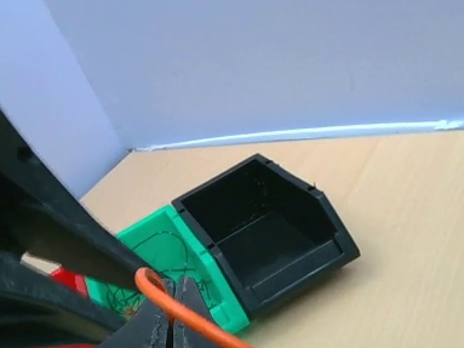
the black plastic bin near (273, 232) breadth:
11.7 centimetres
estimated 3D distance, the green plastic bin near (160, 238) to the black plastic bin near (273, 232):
13.1 centimetres
